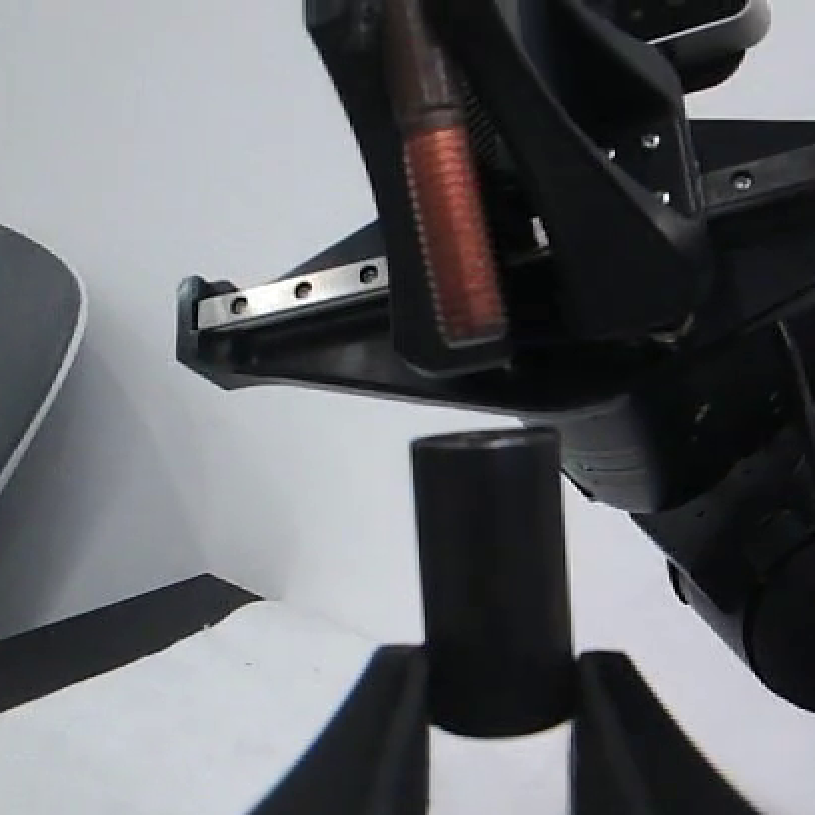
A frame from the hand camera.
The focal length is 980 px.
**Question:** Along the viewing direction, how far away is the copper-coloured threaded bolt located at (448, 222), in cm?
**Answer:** About 13.9 centimetres.

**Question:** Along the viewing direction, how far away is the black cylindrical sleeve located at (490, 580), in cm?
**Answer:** About 11.0 centimetres.

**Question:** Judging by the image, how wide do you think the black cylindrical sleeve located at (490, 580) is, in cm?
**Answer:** About 1.7 centimetres.

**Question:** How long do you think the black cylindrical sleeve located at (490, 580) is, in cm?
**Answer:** About 3.4 centimetres.

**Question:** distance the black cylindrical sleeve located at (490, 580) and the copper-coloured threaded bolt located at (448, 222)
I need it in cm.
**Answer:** About 5.5 centimetres.

